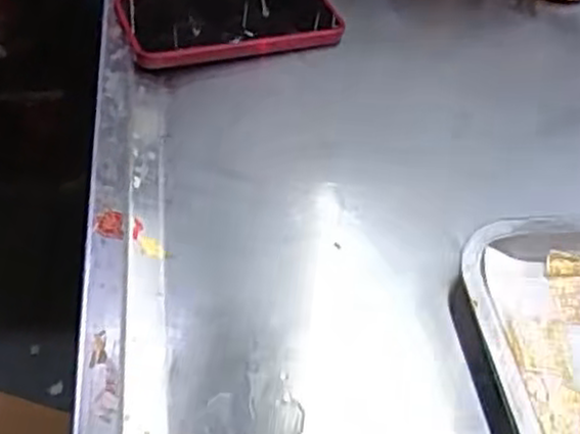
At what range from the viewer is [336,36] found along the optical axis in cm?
58.5

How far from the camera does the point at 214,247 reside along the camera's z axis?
0.450 m

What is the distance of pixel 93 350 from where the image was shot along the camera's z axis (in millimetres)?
387

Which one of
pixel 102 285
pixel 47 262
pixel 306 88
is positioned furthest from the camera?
pixel 47 262

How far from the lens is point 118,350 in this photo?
0.392 meters

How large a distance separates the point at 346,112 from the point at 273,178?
0.083 meters

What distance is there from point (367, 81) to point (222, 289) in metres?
0.215

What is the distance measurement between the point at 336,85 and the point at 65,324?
2.453 ft

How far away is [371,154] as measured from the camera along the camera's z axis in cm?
51.3

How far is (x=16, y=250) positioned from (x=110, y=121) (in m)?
0.747

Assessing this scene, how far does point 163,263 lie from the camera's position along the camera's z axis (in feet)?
1.422

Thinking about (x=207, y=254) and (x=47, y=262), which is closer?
(x=207, y=254)

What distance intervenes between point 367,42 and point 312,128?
12.0 centimetres

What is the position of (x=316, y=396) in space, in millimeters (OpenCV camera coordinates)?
(11, 88, 397)

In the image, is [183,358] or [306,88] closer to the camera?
[183,358]

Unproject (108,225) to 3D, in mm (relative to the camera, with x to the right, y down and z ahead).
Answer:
(-108, 4, 442)

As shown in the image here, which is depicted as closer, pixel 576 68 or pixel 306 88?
pixel 306 88

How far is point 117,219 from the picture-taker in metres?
0.444

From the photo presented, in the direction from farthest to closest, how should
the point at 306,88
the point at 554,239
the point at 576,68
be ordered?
the point at 576,68 > the point at 306,88 > the point at 554,239

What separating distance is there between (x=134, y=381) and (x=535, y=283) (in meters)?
0.228

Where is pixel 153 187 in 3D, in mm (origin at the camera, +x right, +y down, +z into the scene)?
(-86, -19, 464)

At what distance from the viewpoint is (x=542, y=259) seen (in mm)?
460

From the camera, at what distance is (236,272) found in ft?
1.446
